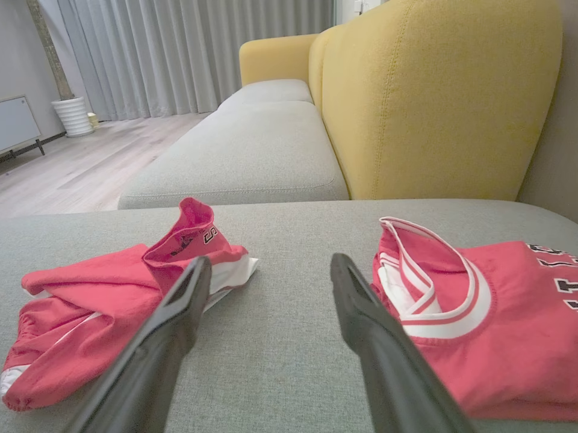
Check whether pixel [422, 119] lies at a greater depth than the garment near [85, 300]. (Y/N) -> Y.
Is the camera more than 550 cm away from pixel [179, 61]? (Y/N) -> N.
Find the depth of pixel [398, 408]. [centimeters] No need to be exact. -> Approximately 6 cm.
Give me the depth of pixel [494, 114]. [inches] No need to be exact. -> Approximately 21 in.
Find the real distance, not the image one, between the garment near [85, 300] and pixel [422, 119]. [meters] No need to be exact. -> Approximately 0.56 m.
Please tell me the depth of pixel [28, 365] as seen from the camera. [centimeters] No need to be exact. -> Approximately 21 cm.
